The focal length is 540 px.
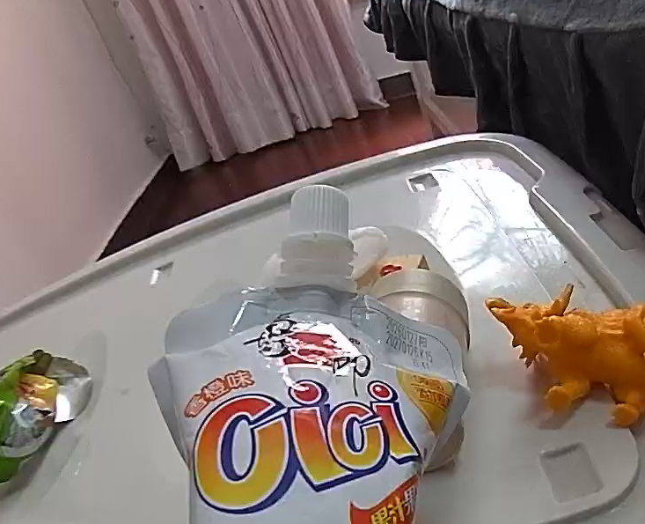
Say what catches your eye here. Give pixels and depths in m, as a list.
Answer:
- crumpled green snack wrapper [12, 425]: 0.278 m

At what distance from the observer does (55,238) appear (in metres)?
1.28

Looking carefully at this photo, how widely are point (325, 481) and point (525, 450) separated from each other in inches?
5.48

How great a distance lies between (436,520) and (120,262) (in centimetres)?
42.0

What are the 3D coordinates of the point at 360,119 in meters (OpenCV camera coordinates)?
(0.145, -0.561, 2.056)

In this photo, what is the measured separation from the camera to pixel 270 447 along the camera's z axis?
86 mm

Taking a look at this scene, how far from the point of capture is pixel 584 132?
0.34m

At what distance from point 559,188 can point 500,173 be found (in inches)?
2.67

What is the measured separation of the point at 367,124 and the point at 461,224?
1676 millimetres

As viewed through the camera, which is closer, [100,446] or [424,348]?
[424,348]

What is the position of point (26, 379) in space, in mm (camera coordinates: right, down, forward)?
(-198, 67, 318)

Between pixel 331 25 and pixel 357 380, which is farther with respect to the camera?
pixel 331 25

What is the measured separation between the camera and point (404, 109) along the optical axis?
6.460 feet

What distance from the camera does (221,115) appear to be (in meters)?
2.02

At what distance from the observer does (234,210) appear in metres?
0.50

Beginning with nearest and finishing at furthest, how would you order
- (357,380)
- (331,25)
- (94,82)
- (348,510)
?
(348,510)
(357,380)
(94,82)
(331,25)

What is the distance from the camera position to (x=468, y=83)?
2.300 feet

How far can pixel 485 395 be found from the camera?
0.22 metres
